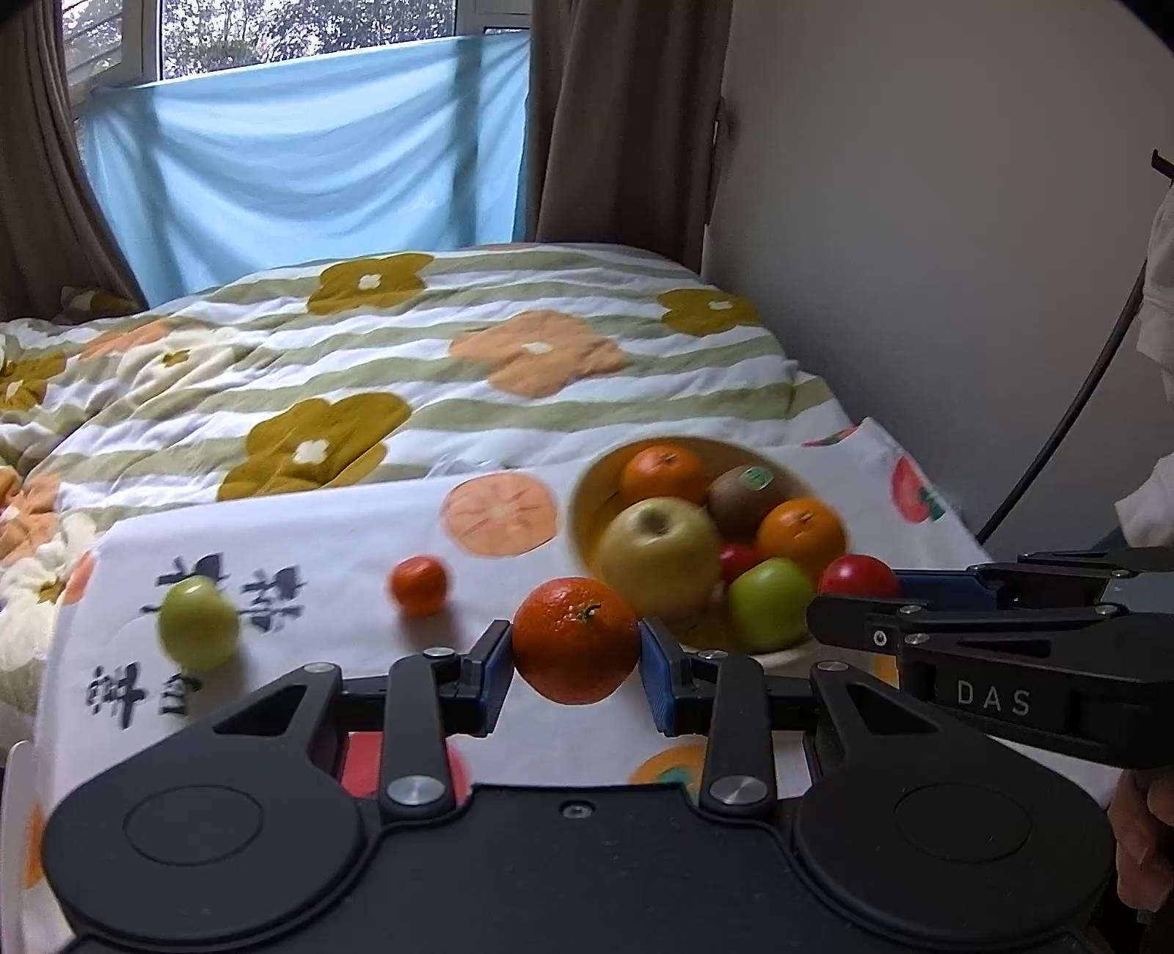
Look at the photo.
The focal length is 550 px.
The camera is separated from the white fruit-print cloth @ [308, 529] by 359 mm.
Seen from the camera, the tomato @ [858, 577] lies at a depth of 176 mm.
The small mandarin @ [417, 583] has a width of 37 mm.
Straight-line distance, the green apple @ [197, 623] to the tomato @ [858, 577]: 326 mm.
